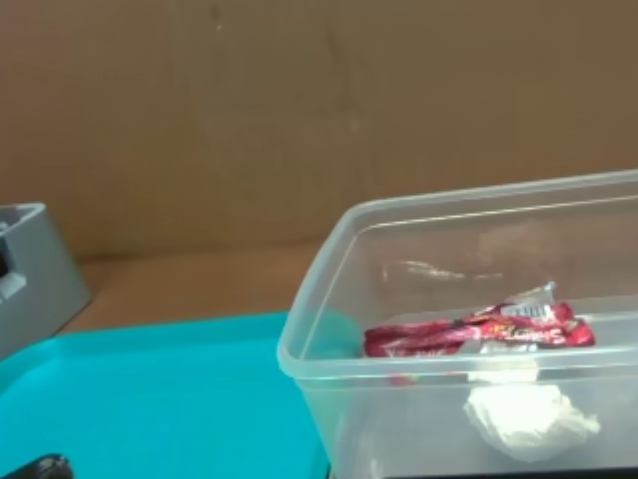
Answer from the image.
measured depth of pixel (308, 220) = 66.7 cm.
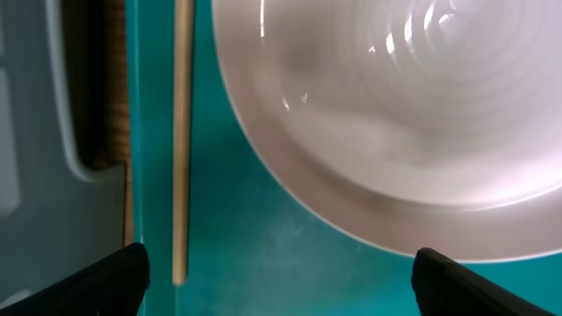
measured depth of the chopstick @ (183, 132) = 13.1 cm.
